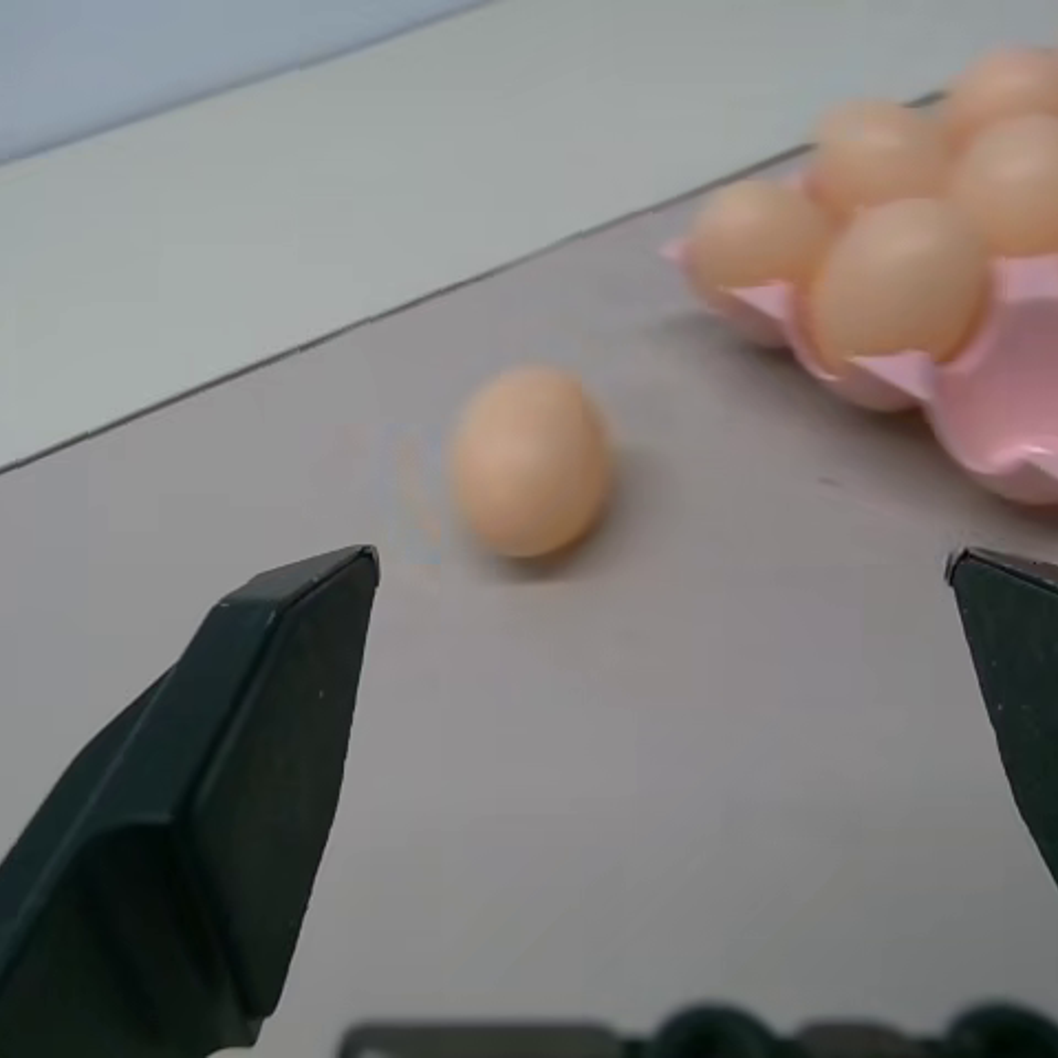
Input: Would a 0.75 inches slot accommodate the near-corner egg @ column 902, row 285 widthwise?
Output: no
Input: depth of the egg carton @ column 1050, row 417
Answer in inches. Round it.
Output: 7 inches
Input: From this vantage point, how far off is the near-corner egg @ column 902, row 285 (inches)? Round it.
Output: 8 inches
